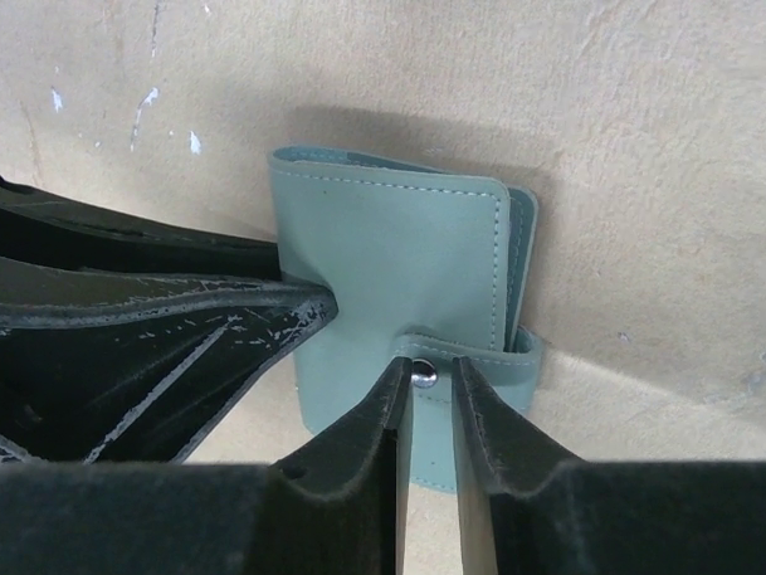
**How far does the metal snap stud sit to either side of the jaws in cm? Number only. Use signs: + is right.**
-0.2

**i need the depth for the metal snap stud
(in cm) Number only.**
15.5

